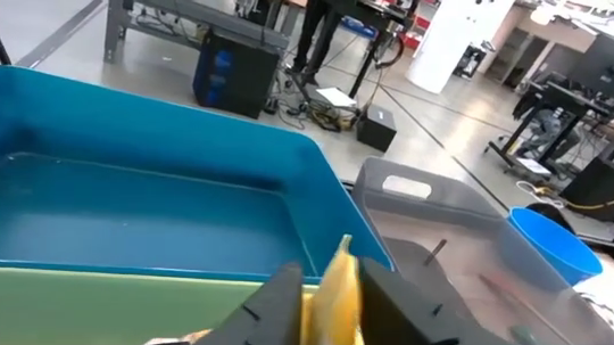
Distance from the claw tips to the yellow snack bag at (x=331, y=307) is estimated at 1.9 cm.
